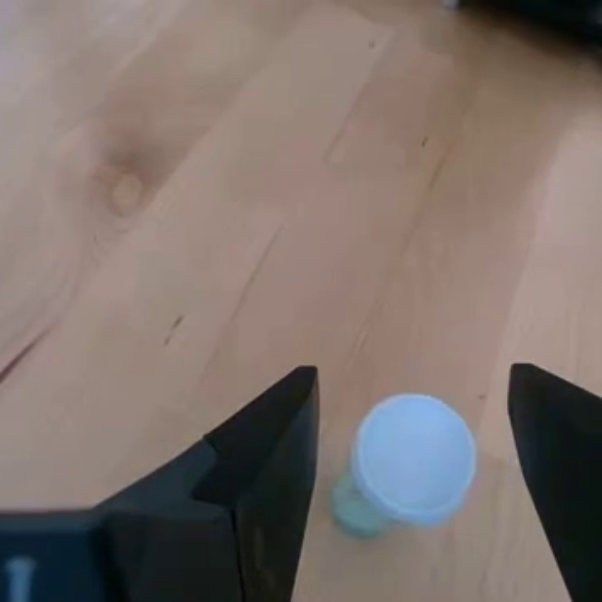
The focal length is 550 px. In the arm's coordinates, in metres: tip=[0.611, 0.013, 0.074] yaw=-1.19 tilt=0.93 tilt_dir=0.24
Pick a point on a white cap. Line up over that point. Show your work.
White cap: pixel (415, 450)
Where the gripper would land: (405, 411)
Error right in the picture ≈ 0.002 m
Error up in the picture ≈ -0.008 m
Picture right, in the arm's axes = (cos(yaw), sin(yaw)) = (cos(-1.19), sin(-1.19)) = (0.372, -0.928)
Picture up, in the arm's axes = (-sin(yaw), cos(yaw)) = (0.928, 0.372)
Move = error right × picture right + error up × picture up = 0.002 × (0.372, -0.928) + (-0.008) × (0.928, 0.372) = (-0.007, -0.005) m
Target = tip + move = (0.611, 0.013) + (-0.007, -0.005) = (0.604, 0.008) m
Length of the move = √((-0.007)² + (-0.005)²) = 0.009 m
Already lined up (within 0.02 m)? 0.009 < 0.02, so yes
